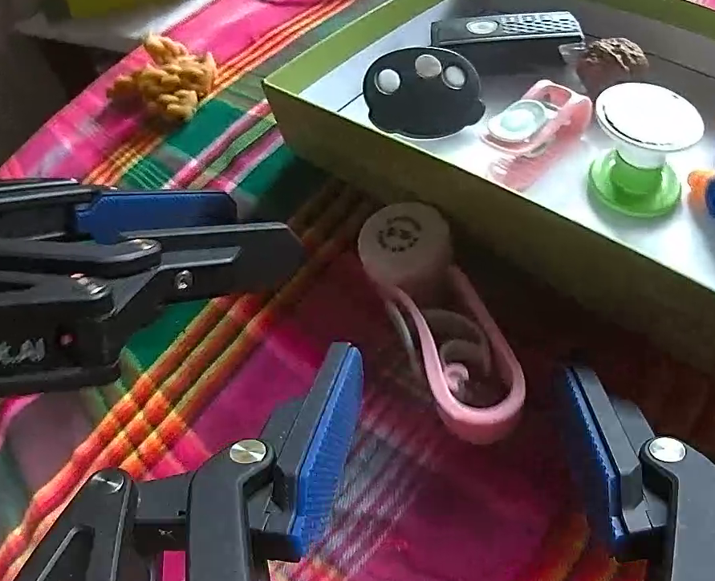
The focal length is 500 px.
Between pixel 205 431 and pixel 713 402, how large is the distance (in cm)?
14.4

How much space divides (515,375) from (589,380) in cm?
1.8

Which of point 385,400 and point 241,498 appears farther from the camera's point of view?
point 385,400

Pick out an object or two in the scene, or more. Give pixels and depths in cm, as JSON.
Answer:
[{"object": "green-and-white spool", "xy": [640, 152], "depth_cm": 11.7}, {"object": "orange knotted toy", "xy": [167, 79], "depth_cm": 23.6}, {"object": "shallow green-rimmed box", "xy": [656, 288], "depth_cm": 9.7}]

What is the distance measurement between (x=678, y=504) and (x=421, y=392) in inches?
3.08

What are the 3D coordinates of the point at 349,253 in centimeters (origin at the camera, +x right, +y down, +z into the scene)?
(-0.3, -1.2, 16.4)

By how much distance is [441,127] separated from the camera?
0.173m

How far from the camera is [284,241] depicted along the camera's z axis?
0.137 meters

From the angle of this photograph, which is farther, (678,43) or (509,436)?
(678,43)

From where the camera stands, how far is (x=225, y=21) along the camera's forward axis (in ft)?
1.035

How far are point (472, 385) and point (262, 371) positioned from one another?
6.5 cm

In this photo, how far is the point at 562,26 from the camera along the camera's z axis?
0.171 metres

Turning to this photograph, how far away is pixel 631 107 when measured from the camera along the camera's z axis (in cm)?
12.3

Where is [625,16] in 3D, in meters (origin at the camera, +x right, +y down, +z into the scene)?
(0.120, -0.125, 0.176)

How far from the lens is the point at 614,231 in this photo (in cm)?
13.9

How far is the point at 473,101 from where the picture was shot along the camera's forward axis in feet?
0.566

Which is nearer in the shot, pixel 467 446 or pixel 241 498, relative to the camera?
pixel 241 498

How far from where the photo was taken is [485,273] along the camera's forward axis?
145mm
